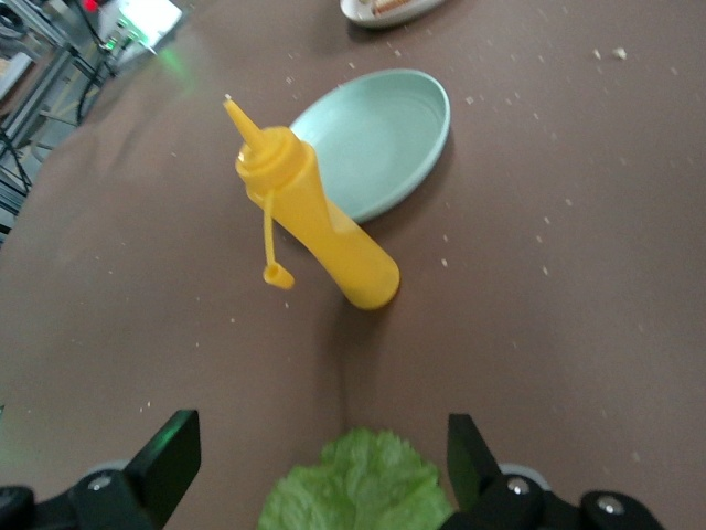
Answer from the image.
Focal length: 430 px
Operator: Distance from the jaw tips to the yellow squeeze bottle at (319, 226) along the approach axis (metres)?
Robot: 0.112 metres from the fingertips.
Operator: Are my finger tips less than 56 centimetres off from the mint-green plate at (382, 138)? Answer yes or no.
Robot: yes
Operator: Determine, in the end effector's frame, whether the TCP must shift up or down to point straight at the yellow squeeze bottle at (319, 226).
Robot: You'd move up.
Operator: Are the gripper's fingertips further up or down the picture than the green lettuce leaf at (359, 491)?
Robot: In the picture, the gripper's fingertips appear further up.
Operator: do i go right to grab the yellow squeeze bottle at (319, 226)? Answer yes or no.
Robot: no
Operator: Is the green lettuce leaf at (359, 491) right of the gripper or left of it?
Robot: Easy: right.
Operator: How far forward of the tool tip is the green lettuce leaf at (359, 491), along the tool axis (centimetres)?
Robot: 8.0 centimetres ahead.
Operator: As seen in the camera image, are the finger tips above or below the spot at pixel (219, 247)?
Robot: In the camera image, the finger tips are below the spot at pixel (219, 247).
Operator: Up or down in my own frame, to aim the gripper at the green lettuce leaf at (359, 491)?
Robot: The gripper should go down.
